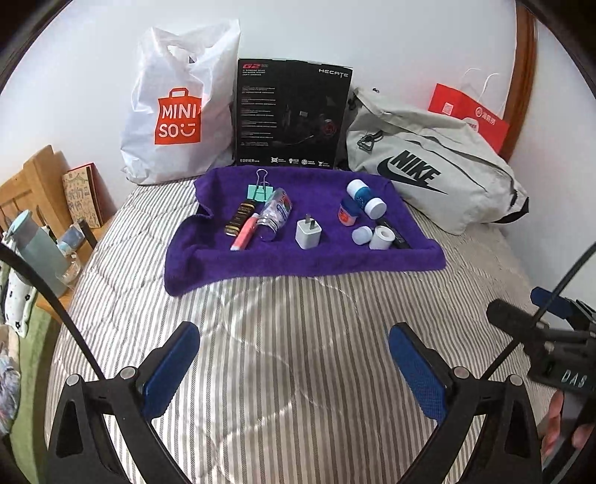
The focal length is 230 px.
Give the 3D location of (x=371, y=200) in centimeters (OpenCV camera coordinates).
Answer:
(12.4, -9.4, 34.7)

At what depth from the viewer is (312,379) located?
0.649ft

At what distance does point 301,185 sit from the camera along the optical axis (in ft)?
1.31

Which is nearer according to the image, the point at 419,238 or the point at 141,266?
the point at 141,266

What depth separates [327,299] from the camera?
0.26 metres

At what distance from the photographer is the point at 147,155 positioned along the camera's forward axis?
331mm

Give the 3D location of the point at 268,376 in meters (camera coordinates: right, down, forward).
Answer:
(-0.025, 0.113, 0.196)

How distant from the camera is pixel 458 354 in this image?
0.707 feet

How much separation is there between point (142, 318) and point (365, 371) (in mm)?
253

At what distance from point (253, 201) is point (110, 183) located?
21.85 inches

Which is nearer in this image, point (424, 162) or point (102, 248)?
point (102, 248)

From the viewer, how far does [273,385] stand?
19.1cm

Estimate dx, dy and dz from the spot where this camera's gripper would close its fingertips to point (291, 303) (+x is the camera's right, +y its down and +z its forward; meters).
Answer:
(-0.004, 0.016, 0.123)

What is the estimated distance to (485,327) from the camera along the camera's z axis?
24.5cm

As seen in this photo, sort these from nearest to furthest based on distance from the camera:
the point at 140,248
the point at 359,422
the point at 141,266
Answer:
the point at 359,422 < the point at 141,266 < the point at 140,248

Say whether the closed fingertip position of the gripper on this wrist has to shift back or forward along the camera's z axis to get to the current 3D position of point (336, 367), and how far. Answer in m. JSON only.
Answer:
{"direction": "forward", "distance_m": 0.077}

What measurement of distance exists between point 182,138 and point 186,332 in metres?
0.36

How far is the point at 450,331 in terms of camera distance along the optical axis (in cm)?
23.9

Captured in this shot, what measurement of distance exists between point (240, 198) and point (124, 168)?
0.968ft

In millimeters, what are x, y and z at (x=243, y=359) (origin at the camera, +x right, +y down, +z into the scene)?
(-50, 100, 206)

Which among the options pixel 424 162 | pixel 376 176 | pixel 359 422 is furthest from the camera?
pixel 376 176

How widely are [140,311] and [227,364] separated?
4.95 inches

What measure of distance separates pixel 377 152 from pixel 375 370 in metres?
0.39

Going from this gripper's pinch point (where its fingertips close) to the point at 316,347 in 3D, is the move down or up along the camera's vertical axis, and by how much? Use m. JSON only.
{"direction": "down", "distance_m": 0.057}

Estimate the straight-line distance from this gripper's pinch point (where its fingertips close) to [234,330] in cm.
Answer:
12.1

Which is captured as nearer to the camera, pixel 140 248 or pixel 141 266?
pixel 141 266

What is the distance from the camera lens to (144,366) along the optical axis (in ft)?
0.22
